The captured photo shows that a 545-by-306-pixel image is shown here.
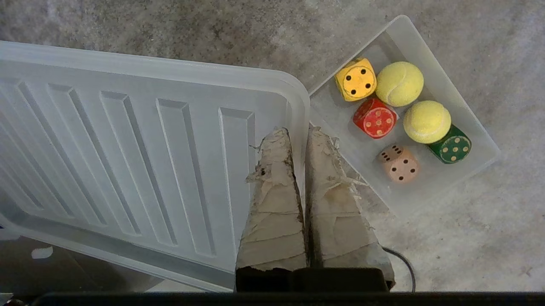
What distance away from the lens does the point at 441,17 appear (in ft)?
1.275

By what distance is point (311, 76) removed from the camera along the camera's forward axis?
427mm

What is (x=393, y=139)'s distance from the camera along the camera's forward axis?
0.459 metres

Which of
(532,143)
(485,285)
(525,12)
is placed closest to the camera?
(525,12)

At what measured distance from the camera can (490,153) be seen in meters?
0.403

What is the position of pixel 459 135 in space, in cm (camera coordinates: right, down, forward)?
(27.7, -2.8, 40.7)

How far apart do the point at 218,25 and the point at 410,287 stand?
630mm

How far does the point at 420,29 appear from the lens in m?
0.395

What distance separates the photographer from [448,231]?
1.743 feet

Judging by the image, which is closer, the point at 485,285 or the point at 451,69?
the point at 451,69

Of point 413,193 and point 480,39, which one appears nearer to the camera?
point 480,39

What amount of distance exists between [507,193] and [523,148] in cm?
8.7

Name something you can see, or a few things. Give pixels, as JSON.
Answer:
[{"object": "clear box", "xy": [447, 93]}, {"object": "ribbed panel", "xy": [128, 148]}]

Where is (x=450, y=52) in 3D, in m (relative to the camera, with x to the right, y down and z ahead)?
(0.264, -0.152, 0.406)

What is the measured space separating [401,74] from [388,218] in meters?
0.282

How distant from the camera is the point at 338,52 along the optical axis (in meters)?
0.412

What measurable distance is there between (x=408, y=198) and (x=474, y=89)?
8.22 inches

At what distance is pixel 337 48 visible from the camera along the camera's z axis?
41.0 centimetres
